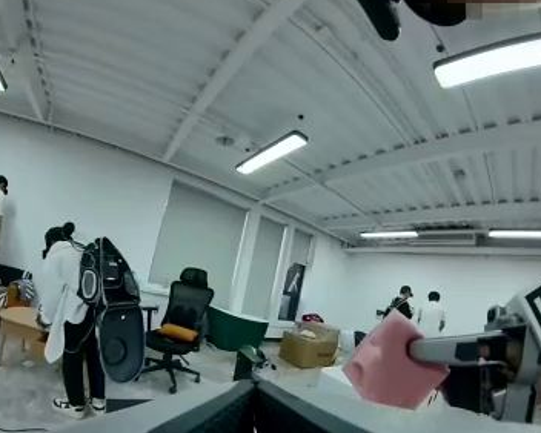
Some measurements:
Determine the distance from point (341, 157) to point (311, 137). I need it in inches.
roughly 21.3in
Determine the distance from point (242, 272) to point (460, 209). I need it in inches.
roughly 153.7in
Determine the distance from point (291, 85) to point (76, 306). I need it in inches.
roughly 93.4in
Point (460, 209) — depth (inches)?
roughly 127.6in
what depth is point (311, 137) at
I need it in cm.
roughly 277.0cm
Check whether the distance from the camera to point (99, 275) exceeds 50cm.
yes
